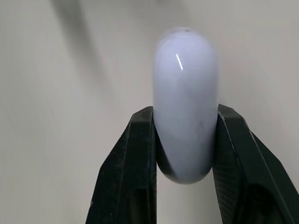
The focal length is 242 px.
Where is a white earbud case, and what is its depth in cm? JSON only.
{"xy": [185, 94], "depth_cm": 6.8}
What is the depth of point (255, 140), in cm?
6.7
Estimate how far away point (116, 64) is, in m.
0.187
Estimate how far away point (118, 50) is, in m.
0.190
